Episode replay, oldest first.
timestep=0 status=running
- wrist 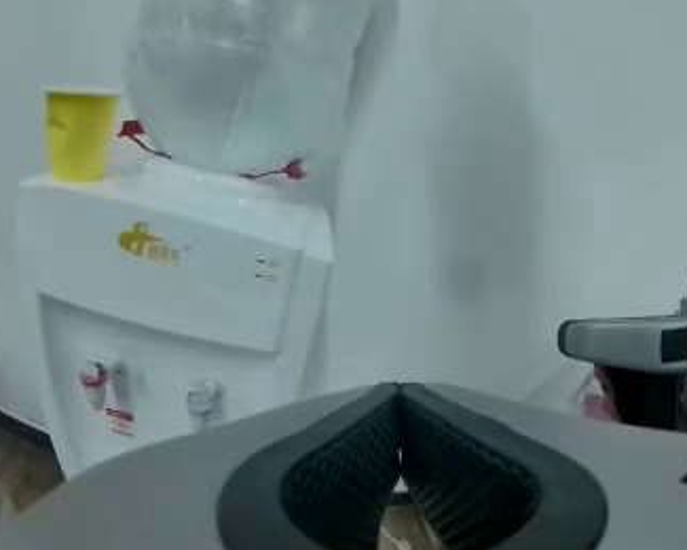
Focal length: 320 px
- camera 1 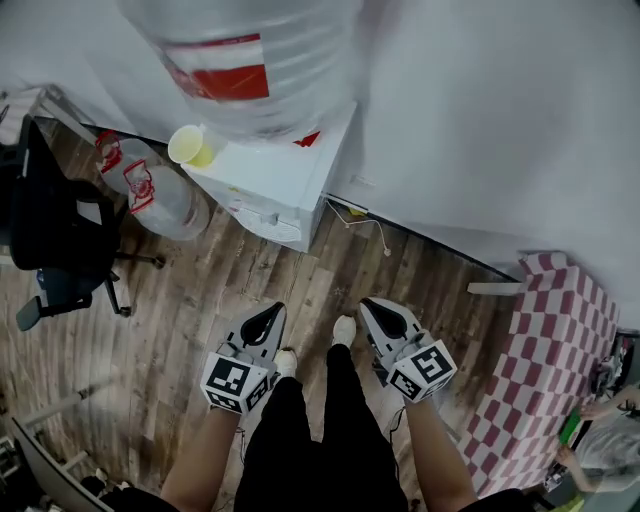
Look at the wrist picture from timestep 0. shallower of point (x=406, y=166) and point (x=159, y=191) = point (x=159, y=191)
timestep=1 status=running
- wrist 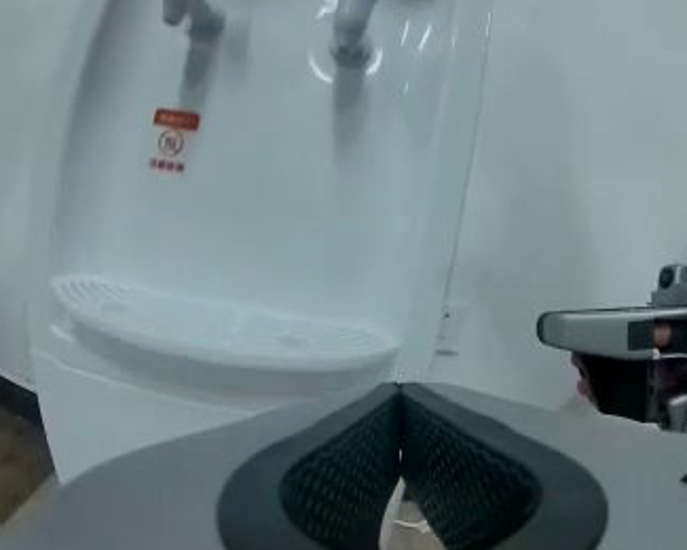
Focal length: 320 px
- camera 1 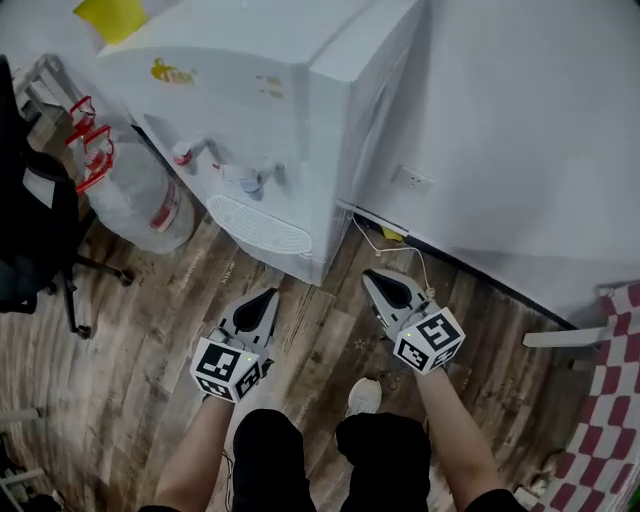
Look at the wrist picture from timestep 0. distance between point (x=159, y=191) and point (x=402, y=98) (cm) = 40.4
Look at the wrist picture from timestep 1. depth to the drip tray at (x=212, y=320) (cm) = 20.0
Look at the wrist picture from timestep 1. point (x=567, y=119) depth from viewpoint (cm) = 44.4
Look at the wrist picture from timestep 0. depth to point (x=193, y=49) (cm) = 23.7
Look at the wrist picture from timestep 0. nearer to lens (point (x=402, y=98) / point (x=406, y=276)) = point (x=402, y=98)
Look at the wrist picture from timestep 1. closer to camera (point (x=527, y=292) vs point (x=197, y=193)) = point (x=197, y=193)
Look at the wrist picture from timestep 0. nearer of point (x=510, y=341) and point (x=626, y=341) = point (x=626, y=341)
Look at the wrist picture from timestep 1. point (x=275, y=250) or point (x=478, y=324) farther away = point (x=478, y=324)
